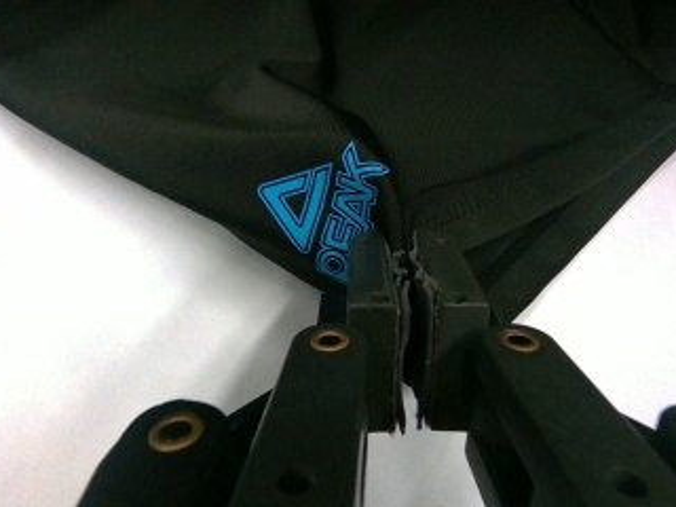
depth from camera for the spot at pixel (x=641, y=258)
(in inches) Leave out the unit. 5.4
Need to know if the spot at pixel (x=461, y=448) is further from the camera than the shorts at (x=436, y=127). no
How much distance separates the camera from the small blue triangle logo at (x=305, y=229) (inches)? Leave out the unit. 4.7
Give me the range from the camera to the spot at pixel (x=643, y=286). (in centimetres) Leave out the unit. 13.4
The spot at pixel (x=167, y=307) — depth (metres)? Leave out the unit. 0.134
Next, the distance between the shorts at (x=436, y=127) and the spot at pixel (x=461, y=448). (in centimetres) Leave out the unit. 9.7
